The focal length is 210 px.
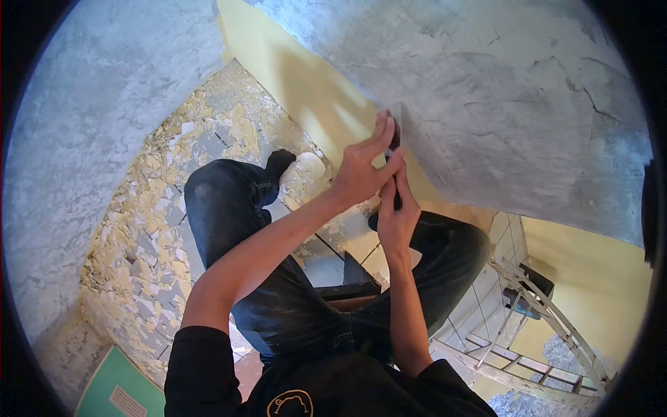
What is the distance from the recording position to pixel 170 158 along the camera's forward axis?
684 millimetres

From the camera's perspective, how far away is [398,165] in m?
0.294

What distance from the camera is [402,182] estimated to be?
0.303 meters

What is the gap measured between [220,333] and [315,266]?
681mm

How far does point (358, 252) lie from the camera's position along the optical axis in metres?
0.949

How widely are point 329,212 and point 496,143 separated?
23.9 cm

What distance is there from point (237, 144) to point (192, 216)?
576 mm

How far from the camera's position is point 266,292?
1.171 feet

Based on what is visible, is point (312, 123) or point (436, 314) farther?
point (312, 123)

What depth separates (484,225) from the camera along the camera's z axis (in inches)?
42.44

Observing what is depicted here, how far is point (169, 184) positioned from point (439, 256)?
99.7 cm

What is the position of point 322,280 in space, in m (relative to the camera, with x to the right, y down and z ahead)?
(-0.036, 0.295, 0.908)

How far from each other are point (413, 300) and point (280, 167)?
0.617 metres

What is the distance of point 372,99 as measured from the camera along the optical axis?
1.024ft

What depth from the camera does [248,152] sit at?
0.771 metres

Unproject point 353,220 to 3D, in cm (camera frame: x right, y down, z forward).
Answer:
(9.6, 2.9, 91.1)

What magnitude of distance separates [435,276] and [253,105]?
864mm

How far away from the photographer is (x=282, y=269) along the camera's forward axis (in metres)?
0.387

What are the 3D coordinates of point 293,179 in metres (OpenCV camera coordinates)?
(-0.148, -0.134, 0.833)
